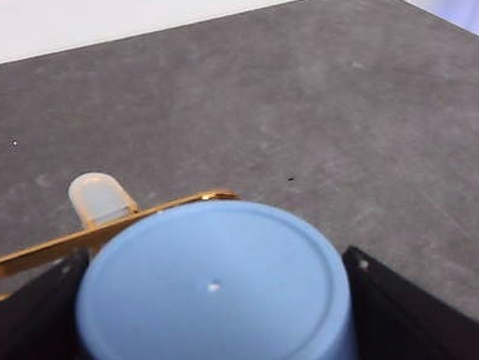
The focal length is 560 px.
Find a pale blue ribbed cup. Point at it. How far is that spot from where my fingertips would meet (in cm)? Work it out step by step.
Where the fingertips would meet: pixel (215, 268), depth ≈ 13.3 cm
Pale blue ribbed cup: pixel (215, 320), depth ≈ 10.2 cm
Forward = object depth − fingertip depth = 10.2 − 13.3 = -3.1 cm
Right of the fingertips ≈ 0.0 cm
Down from the fingertips ≈ 0.3 cm
Total distance = √(forward² + right² + down²) = √((-3.1)² + 0.0² + 0.3²) = 3.1 cm
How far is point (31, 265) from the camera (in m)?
0.17
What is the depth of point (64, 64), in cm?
58.7
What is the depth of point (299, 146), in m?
0.50
